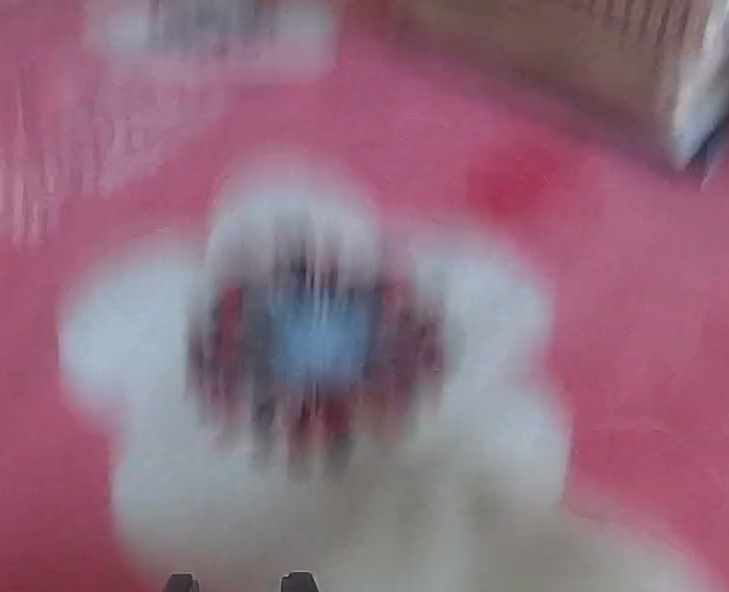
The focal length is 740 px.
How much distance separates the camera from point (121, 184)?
391 millimetres

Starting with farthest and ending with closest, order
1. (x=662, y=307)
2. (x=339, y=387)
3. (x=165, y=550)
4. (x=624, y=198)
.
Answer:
(x=624, y=198) > (x=662, y=307) > (x=339, y=387) > (x=165, y=550)

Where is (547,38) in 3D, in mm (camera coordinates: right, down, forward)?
(142, -198, 538)

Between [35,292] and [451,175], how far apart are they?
233 millimetres

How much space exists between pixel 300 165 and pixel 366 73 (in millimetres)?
133

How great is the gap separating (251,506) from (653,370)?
18.9 centimetres

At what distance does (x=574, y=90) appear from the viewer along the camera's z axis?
538 mm

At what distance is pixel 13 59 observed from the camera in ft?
1.670

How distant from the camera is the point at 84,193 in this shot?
38.3 cm

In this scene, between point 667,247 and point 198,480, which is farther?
point 667,247

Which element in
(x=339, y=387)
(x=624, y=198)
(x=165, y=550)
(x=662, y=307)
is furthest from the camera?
(x=624, y=198)

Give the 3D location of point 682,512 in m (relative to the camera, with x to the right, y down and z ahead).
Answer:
(0.126, 0.078, 0.265)

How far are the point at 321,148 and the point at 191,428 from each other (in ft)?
0.684

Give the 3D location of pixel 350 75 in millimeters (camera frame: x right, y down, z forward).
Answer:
(-6, -154, 508)

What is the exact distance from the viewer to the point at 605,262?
37.9 centimetres

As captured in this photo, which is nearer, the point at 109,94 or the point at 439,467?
the point at 439,467

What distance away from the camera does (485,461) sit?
27.8 cm

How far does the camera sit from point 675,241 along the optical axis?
1.318 ft

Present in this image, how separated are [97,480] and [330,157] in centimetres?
23.6

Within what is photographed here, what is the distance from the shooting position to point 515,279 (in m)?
0.361

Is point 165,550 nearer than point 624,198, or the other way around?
point 165,550

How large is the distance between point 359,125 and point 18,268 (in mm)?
222

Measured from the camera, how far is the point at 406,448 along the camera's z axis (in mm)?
281
